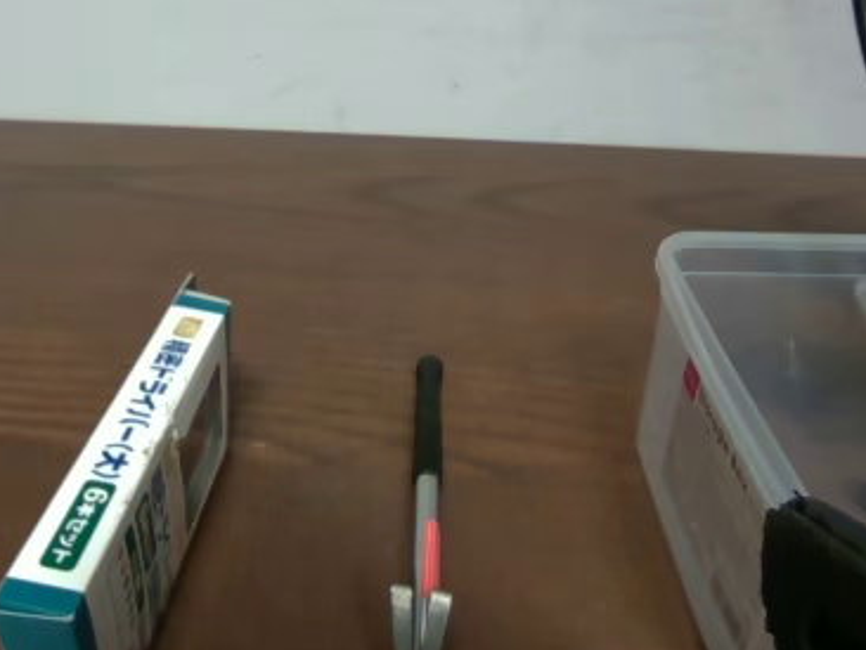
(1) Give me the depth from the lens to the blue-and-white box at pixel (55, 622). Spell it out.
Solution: Nine centimetres
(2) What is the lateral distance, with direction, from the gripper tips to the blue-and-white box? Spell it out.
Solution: Left: four centimetres
